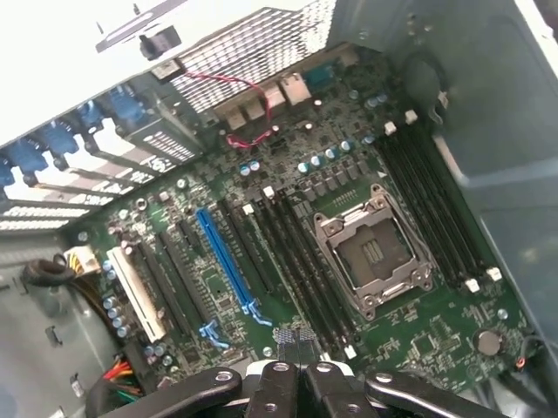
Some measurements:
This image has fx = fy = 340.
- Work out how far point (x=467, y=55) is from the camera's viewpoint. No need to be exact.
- 21cm, roughly.
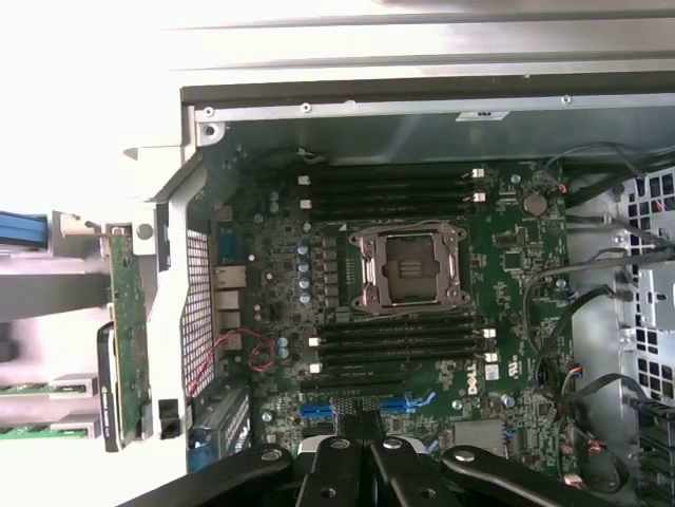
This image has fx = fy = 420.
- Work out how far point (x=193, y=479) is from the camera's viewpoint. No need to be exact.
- 9cm, roughly.
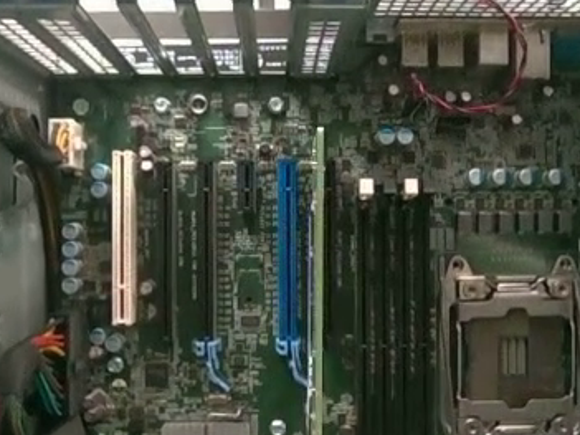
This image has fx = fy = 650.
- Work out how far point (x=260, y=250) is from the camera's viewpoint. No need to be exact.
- 33cm, roughly.
